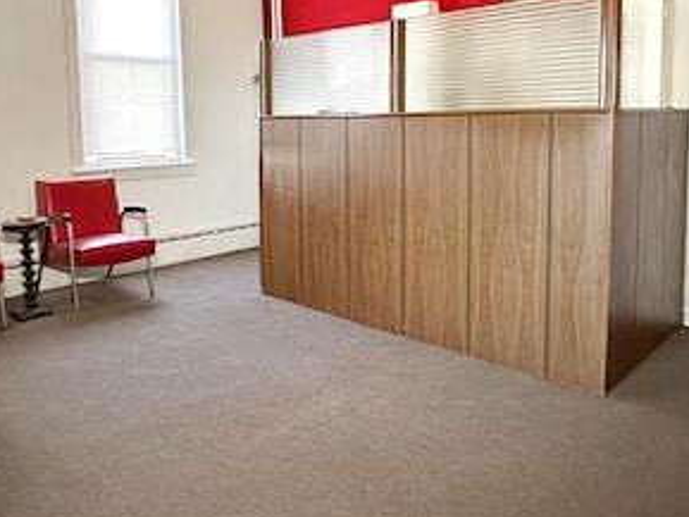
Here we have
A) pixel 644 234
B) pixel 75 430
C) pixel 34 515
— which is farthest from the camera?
pixel 644 234

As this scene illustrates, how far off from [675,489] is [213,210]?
468 cm

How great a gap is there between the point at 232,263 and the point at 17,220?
2063 millimetres

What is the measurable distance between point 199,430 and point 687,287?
125 inches

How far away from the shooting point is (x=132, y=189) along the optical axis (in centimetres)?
544

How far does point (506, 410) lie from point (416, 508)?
0.90 meters

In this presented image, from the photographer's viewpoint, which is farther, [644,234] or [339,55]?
[339,55]

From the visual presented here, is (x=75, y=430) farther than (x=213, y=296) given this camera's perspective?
No

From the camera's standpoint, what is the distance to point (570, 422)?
9.62 feet

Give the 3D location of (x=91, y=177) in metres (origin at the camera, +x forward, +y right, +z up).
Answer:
(5.12, -2.18, 0.73)

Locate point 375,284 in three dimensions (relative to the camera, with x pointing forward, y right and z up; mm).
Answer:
(4095, 197, -134)

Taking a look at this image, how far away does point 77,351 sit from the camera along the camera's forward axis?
3.78 metres

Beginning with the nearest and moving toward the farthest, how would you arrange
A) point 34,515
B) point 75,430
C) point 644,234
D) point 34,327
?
point 34,515 < point 75,430 < point 644,234 < point 34,327

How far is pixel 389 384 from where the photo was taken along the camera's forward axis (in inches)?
130

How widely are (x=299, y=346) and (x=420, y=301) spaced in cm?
80

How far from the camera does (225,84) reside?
595 centimetres

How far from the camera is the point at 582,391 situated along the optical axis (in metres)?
3.24

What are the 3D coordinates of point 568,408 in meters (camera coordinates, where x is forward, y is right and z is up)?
(3.07, 1.06, -0.68)

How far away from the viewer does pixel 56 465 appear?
2578 mm

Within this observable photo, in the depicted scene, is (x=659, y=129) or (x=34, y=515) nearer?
(x=34, y=515)

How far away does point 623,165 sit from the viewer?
119 inches

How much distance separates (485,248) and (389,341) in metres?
0.88

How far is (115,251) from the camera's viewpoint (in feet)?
14.4
